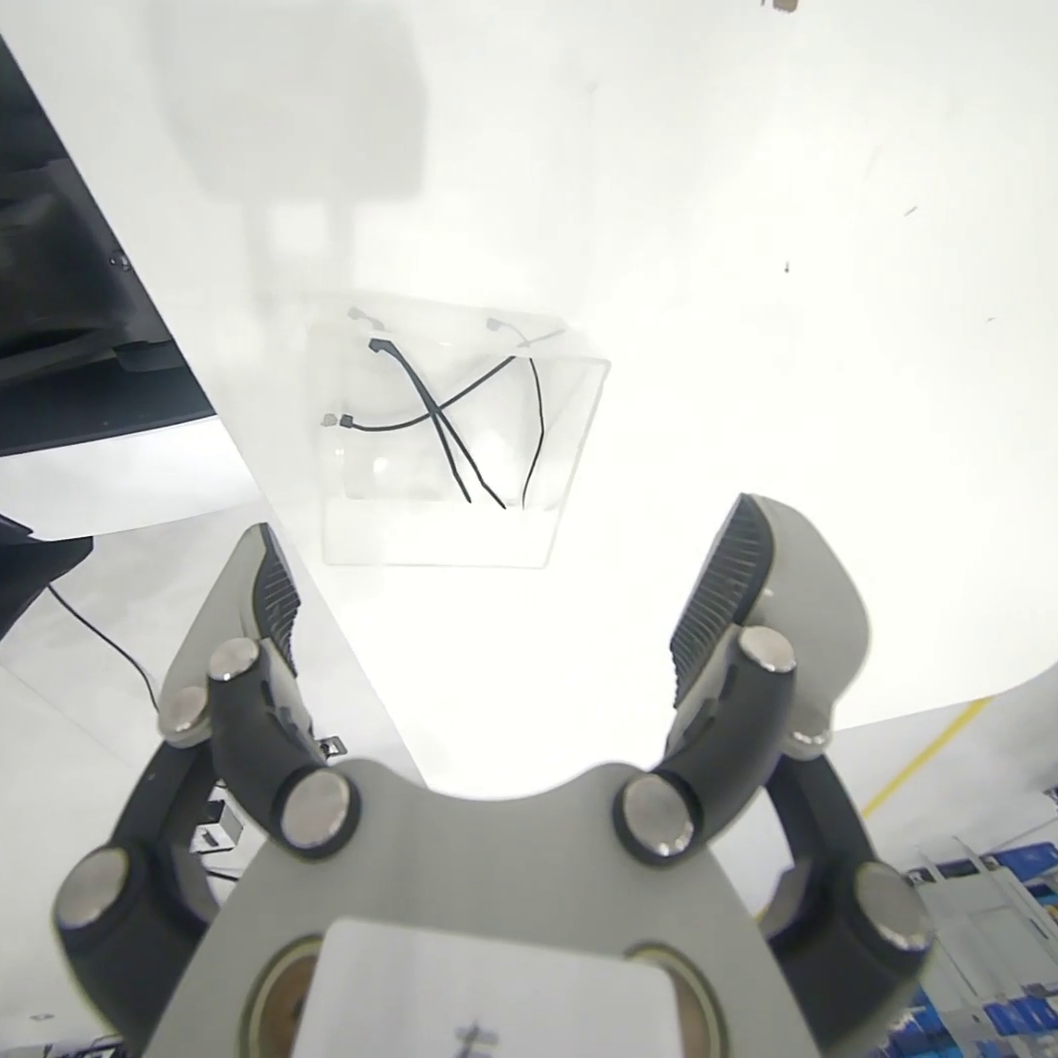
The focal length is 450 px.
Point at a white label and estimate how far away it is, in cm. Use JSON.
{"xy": [392, 990], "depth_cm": 4.3}
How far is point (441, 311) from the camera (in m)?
0.167
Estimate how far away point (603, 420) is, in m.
0.203
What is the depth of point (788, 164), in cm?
15.5
